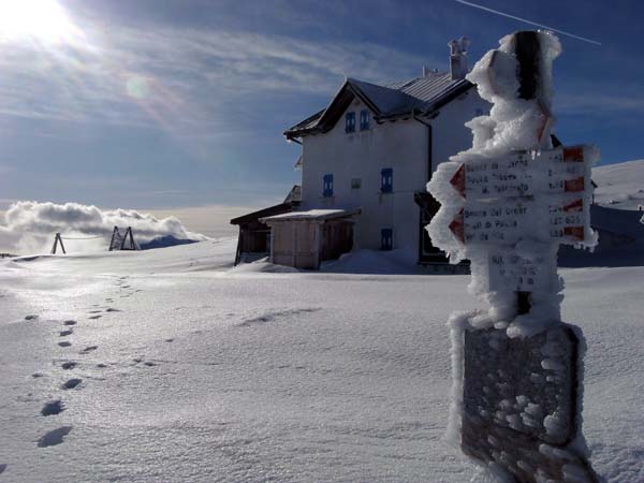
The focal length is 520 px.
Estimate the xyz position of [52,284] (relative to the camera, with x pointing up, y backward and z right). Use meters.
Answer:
(-0.98, -11.59, -6.06)

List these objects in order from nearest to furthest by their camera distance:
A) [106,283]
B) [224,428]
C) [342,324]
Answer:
[224,428] → [342,324] → [106,283]

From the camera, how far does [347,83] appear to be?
22734mm

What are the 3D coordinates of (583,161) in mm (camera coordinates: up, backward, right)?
(370, -2385, 1208)

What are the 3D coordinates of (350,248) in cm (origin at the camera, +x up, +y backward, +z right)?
(-30, -2202, 121)

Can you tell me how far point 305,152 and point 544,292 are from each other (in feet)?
76.0

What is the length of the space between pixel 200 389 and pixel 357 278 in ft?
27.0

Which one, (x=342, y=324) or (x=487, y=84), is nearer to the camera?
(x=487, y=84)

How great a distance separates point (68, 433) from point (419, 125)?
1963 cm

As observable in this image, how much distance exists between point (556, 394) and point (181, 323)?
4.77 metres

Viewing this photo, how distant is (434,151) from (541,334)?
64.4ft

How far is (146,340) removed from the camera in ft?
18.0

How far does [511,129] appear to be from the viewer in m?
2.63

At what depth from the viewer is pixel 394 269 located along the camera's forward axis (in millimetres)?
19516

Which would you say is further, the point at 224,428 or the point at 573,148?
the point at 224,428

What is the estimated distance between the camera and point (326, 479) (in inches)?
101

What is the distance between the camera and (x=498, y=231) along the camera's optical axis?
2627mm

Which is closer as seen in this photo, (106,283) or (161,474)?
(161,474)

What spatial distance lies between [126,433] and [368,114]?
20.9 m

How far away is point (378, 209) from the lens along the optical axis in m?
22.4

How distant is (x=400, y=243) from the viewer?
2162cm

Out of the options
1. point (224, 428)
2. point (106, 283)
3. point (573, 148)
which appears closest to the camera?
point (573, 148)

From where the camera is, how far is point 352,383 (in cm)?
407
